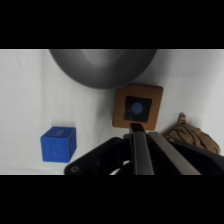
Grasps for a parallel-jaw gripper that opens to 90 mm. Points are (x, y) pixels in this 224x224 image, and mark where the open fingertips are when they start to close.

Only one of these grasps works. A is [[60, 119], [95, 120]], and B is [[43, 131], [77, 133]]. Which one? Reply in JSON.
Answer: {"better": "B", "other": "misses"}

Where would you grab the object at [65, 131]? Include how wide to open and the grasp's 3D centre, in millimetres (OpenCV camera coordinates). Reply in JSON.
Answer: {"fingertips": [[49, 127], [73, 157]], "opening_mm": 90, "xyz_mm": [-117, 68, 280]}

